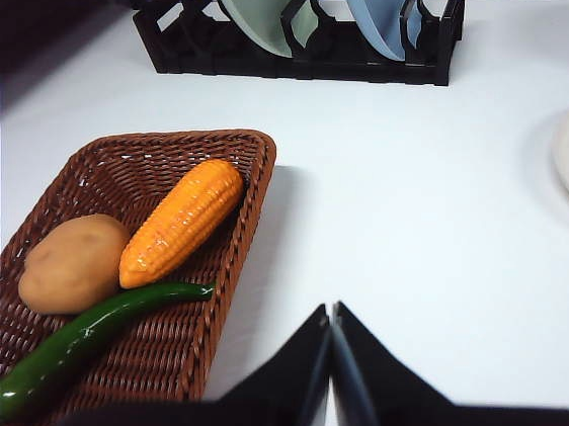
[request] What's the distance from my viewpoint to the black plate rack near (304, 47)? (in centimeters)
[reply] 56.7 centimeters
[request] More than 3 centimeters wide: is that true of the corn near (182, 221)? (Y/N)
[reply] Y
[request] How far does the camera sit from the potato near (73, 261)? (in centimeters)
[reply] 31.2 centimeters
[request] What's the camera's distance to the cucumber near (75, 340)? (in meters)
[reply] 0.301 meters
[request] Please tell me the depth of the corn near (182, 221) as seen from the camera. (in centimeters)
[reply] 34.1 centimeters
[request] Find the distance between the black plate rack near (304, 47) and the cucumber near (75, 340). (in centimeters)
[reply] 42.2 centimeters
